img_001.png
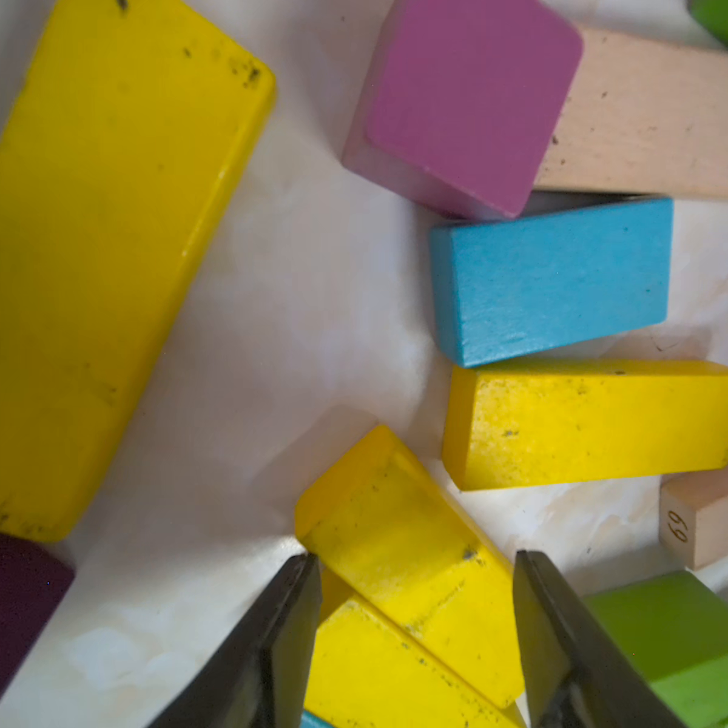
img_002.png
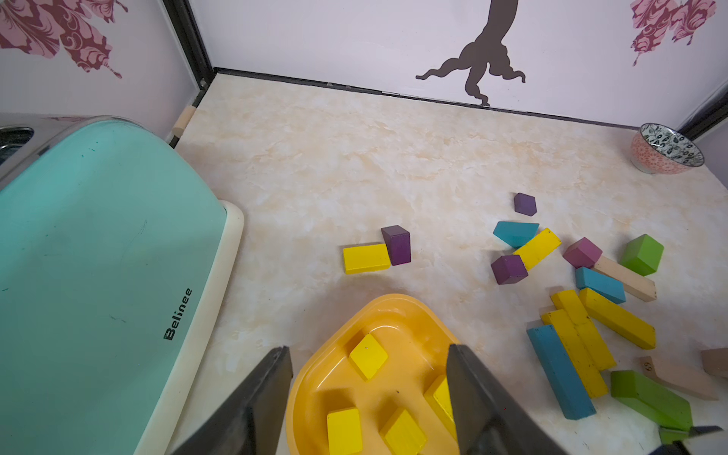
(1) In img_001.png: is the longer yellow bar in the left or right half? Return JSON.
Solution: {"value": "left"}
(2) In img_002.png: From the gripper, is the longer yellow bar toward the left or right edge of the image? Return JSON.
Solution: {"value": "right"}
